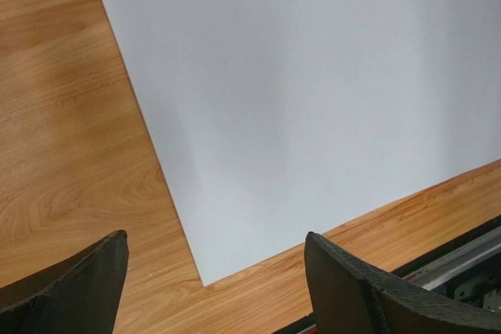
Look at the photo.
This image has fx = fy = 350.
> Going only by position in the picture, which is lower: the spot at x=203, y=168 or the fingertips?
the fingertips
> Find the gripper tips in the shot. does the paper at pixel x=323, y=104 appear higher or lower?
higher
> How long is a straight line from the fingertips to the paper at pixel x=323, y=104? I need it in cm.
13.8 cm
